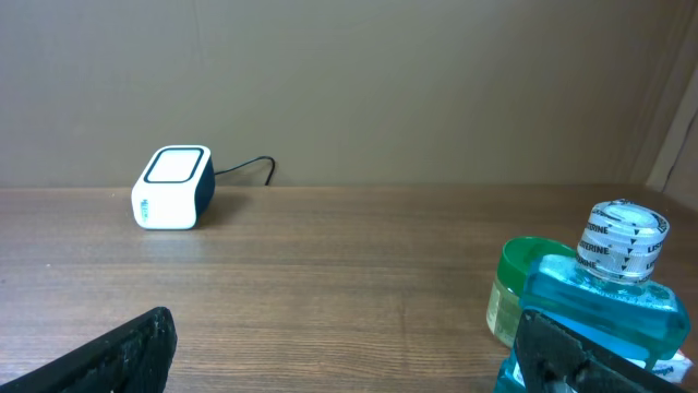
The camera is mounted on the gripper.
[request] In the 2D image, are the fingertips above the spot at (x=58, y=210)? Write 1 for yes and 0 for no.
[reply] 0.
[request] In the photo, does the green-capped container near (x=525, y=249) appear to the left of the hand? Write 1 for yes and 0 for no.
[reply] 0
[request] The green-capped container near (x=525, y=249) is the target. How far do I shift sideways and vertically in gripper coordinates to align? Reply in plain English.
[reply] To center the green-capped container near (x=525, y=249) on the tool axis, the gripper moves 6.1 in right and 3.8 in down.
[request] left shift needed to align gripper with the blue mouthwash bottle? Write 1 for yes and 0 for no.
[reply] 0
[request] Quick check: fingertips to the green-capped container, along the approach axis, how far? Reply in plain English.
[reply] Only counting the approach direction, the green-capped container is forward of the fingertip plane by 7.4 in.
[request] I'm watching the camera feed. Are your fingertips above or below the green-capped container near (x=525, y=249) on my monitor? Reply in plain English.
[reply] The fingertips appear below the green-capped container near (x=525, y=249) in the photo.
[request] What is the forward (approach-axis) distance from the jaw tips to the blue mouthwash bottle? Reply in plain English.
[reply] For the fingertips to be even with the blue mouthwash bottle, the arm must advance 3.2 in.
